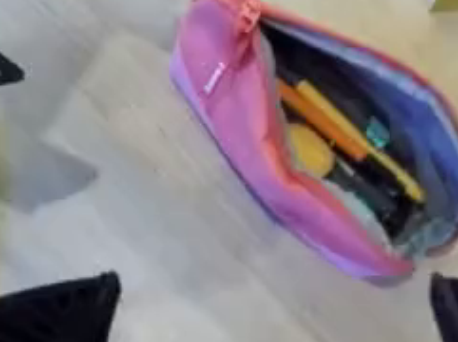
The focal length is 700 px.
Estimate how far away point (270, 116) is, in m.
0.40
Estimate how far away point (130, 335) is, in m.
0.45
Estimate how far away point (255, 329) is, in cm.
45.5
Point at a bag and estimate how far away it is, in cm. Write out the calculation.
Location: (371, 236)
Endpoints: (262, 203), (376, 51)
Span in pixels = sqrt((376 - 262)^2 + (203 - 51)^2) = 190 px
Actual span: about 11.0 cm
Depth = focal length * actual span / span in pixels = 700 * 11.0 / 190 = 40.5 cm
